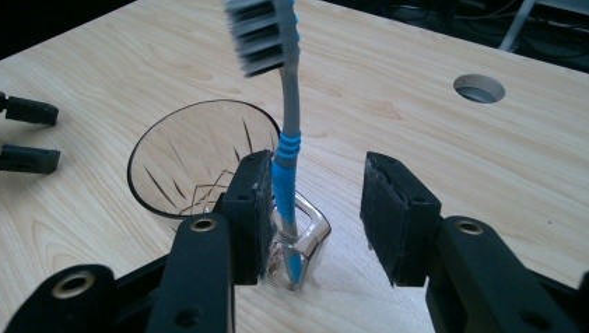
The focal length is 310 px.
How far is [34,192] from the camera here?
0.887 feet

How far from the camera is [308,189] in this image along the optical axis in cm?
25.3

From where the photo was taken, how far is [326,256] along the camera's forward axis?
0.707 ft

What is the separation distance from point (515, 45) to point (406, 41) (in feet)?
4.63

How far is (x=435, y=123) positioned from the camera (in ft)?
0.95

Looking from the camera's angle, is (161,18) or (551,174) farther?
(161,18)

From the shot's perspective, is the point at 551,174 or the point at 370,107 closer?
the point at 551,174

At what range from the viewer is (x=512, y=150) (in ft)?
0.87

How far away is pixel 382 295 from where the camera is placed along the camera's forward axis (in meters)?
0.20

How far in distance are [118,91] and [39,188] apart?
5.50 inches

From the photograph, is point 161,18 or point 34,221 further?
point 161,18

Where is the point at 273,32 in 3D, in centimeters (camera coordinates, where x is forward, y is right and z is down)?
(8.6, -0.6, -3.8)

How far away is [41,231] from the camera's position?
24.4 cm

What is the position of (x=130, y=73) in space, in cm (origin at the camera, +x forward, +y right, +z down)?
(38.0, -20.6, -11.7)

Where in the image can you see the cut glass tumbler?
(200, 163)

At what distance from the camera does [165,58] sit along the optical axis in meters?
0.40

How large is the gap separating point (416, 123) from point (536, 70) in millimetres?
166

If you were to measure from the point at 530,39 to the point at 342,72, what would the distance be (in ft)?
5.49
